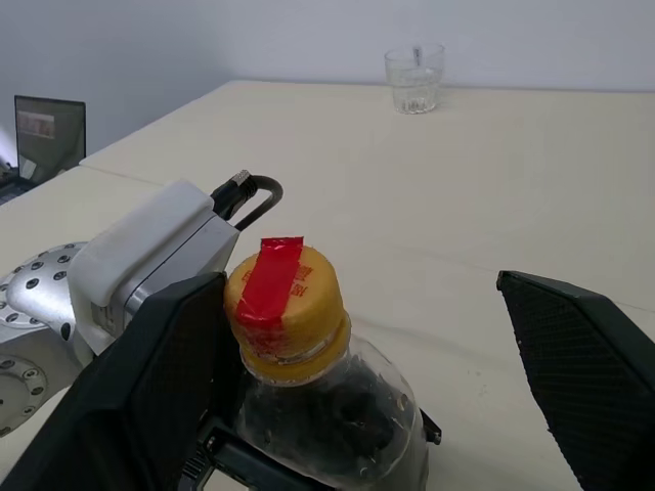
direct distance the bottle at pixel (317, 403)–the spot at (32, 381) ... 15 centimeters
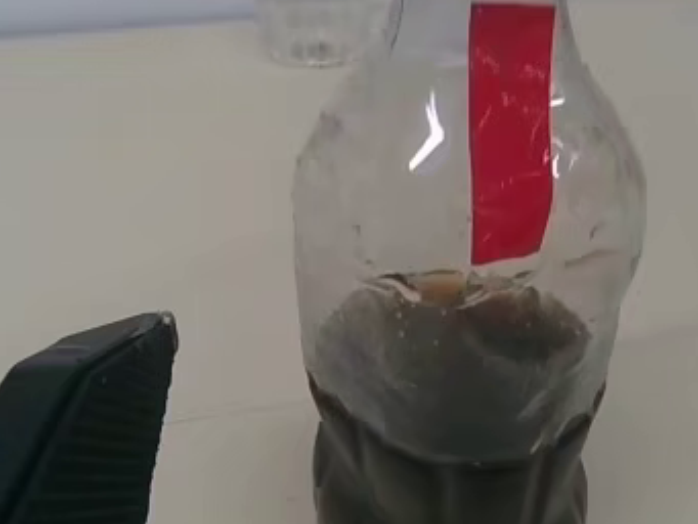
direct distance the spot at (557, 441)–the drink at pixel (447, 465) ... 2 centimeters
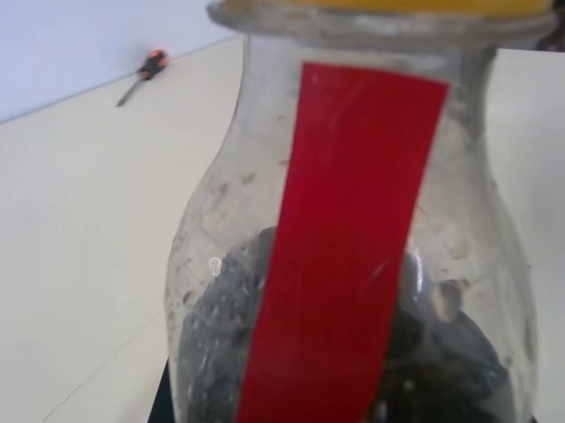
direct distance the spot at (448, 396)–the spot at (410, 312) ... 3 centimeters
